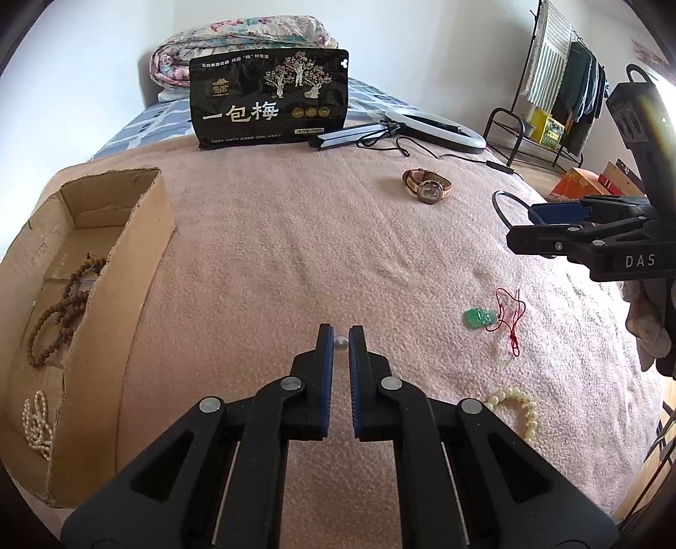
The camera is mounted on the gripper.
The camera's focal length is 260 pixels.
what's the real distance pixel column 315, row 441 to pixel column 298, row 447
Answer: 0.4 in
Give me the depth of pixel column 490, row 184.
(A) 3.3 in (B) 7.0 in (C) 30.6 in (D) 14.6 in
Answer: (D)
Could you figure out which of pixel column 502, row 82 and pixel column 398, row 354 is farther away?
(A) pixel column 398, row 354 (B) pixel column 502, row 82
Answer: (B)
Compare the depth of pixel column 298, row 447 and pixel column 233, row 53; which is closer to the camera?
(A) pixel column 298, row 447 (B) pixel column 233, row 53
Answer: (A)
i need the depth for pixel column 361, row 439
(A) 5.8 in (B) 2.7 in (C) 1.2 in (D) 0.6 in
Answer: (B)
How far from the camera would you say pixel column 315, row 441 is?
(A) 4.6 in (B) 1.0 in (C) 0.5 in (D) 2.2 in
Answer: (A)
